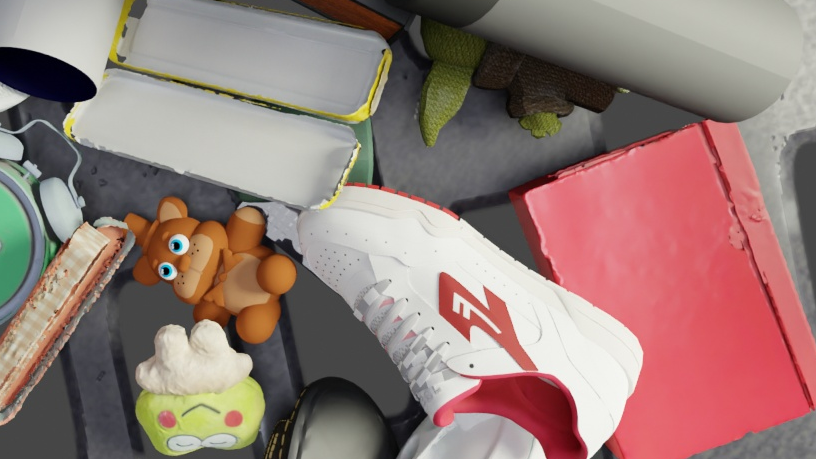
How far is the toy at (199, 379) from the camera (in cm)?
63.8
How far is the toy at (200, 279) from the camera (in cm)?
64.1
